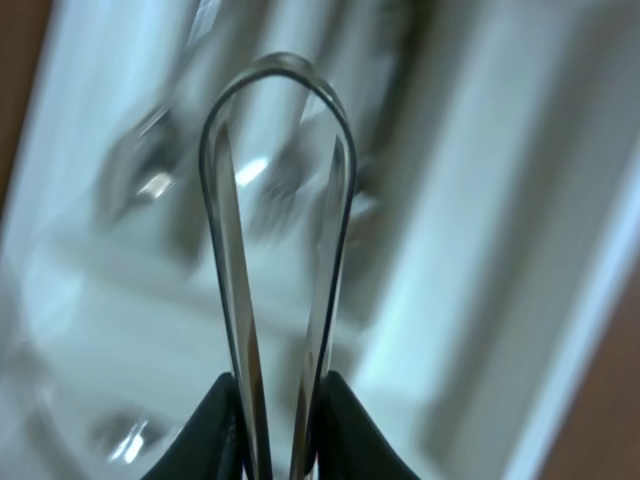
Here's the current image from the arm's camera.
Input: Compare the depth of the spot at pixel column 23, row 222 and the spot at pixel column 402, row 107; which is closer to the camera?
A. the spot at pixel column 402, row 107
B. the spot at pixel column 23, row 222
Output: B
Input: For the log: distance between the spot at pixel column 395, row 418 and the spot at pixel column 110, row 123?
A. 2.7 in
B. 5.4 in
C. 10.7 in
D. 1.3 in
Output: C
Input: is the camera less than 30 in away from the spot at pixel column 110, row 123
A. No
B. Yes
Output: B
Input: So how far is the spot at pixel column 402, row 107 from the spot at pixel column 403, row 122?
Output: 0.4 in.
